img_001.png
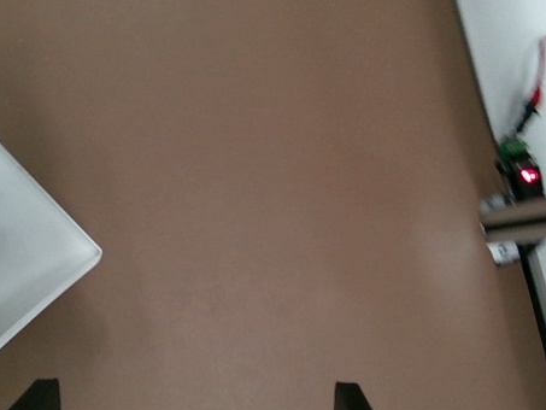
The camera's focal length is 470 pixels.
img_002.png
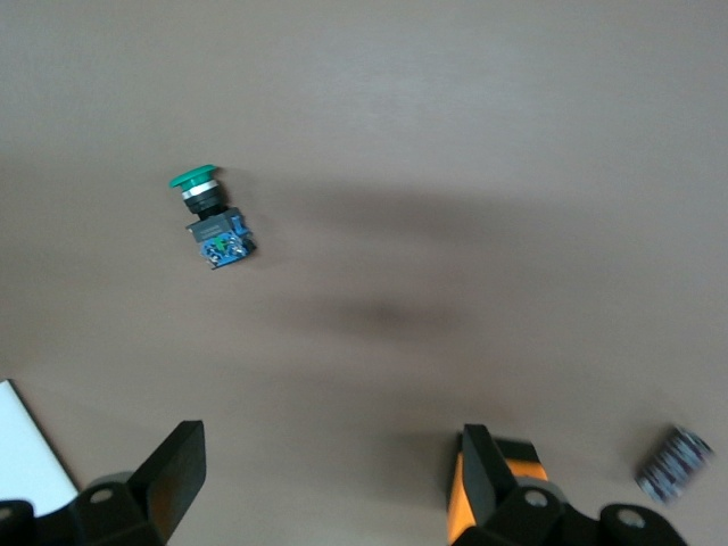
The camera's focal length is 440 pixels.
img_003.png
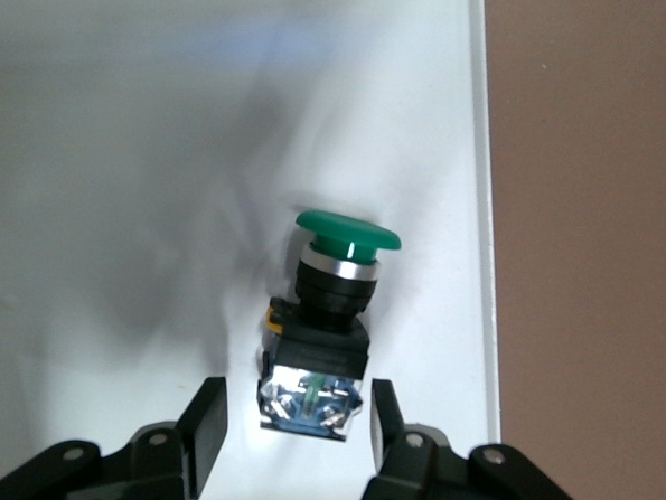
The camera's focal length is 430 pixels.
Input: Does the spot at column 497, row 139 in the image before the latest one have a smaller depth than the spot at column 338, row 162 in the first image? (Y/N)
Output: Y
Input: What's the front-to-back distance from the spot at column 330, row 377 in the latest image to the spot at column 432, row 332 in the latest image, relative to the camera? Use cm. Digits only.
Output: 3.7
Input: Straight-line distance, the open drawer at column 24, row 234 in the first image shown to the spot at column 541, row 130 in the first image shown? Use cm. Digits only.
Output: 58.8
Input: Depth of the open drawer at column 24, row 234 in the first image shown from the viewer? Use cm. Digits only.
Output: 35.1
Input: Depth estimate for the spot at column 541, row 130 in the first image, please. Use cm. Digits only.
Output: 59.8
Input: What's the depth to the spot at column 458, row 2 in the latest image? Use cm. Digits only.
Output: 17.6
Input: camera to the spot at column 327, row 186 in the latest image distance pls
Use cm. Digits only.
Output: 17.8
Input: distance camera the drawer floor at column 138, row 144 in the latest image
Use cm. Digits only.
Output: 16.6
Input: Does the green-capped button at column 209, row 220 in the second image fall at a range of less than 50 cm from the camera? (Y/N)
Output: Y
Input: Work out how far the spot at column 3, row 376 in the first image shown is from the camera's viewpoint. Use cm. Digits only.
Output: 39.7
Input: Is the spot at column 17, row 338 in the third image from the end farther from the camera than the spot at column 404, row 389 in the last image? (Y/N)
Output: Y
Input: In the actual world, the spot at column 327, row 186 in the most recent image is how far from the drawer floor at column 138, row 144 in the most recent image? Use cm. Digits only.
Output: 7.5
